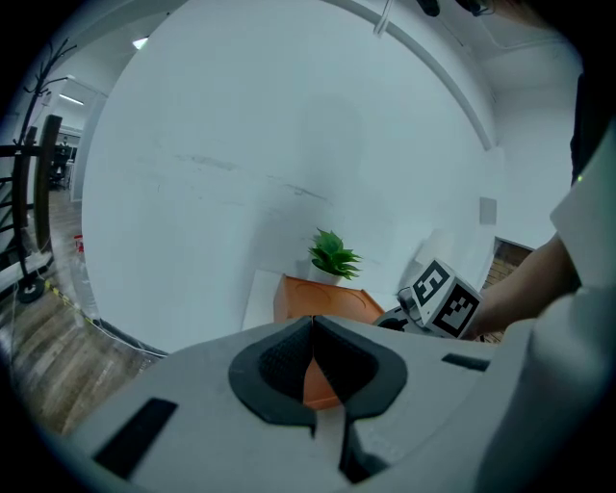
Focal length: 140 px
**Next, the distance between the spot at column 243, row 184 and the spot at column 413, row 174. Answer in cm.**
66 centimetres

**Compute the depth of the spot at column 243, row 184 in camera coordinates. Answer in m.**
0.39 metres

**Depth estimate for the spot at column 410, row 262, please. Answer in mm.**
643 millimetres

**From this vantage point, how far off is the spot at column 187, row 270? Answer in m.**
0.42 metres

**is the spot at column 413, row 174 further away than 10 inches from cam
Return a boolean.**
True

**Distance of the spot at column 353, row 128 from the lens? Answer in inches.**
16 inches

